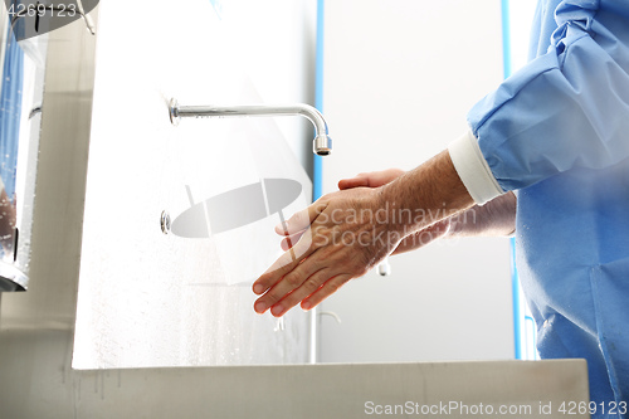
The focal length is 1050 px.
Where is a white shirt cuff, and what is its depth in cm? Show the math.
Position in the image: (473, 169)
Edges: (458, 139), (489, 200)
Size in the image = √((489 - 458)² + (200 - 139)²) = 68 px
True size ≈ 7.5 cm
Distance = focal length × true size / size in the image = 1050 × 7.5 / 68 = 115.8 cm
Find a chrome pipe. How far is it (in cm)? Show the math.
Position in the image: (259, 111)
Edges: (170, 105), (326, 127)
Size in the image = √((326 - 170)² + (127 - 105)²) = 158 px
True size ≈ 20.4 cm
Distance = focal length × true size / size in the image = 1050 × 20.4 / 158 = 135.6 cm
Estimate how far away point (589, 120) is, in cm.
110.5
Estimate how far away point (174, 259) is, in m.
1.327
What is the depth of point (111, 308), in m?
1.123
